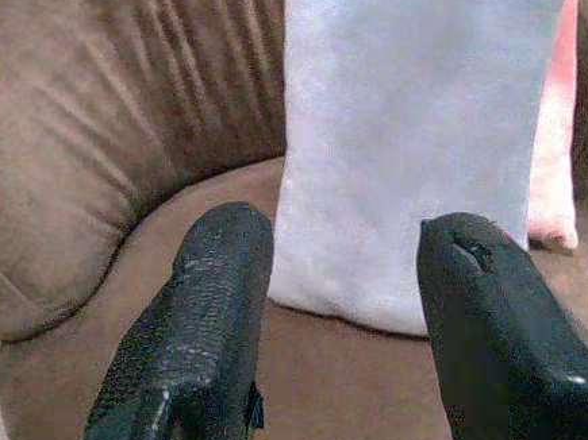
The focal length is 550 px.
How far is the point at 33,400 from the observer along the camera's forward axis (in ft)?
1.939

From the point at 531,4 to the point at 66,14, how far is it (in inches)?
19.76

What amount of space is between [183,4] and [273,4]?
11.6 cm

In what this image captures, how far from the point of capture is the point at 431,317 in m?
0.089

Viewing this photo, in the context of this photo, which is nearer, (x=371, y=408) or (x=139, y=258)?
(x=371, y=408)

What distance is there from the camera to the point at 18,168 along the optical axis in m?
0.571

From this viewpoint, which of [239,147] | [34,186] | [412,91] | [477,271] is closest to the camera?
[477,271]

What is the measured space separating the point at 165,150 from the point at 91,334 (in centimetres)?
25.7

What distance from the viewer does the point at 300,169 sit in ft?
1.740

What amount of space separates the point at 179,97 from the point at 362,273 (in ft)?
1.155

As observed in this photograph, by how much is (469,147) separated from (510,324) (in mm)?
442

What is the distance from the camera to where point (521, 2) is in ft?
1.420

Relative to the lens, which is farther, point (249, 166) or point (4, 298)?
point (249, 166)

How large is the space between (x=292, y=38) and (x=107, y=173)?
30.7 cm

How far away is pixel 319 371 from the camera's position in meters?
0.546

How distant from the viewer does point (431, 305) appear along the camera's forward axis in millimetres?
89

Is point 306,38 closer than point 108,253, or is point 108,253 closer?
point 306,38

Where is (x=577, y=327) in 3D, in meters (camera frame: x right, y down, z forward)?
(0.033, 0.013, 0.064)

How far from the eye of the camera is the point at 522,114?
470mm

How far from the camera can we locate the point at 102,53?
654 millimetres

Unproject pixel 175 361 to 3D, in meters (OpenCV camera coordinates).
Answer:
(-0.013, 0.016, 0.062)

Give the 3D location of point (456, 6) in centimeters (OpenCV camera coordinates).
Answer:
(13.4, -17.7, 44.3)

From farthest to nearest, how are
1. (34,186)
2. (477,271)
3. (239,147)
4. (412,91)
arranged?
(239,147) → (34,186) → (412,91) → (477,271)
